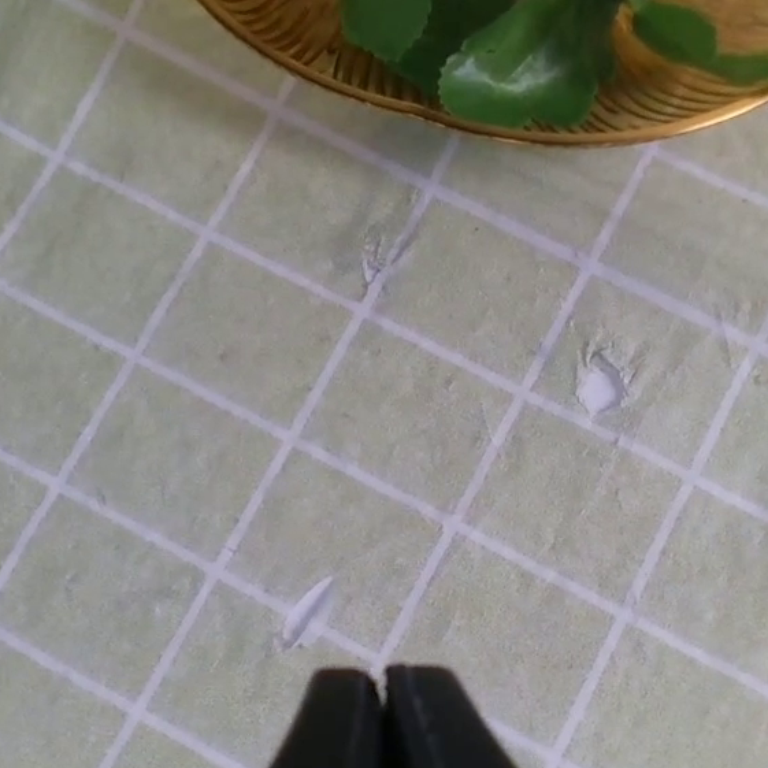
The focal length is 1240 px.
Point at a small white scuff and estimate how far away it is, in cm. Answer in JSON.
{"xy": [310, 609], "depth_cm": 31.5}
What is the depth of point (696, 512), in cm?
31.8
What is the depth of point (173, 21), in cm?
35.1
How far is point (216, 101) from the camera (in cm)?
34.6
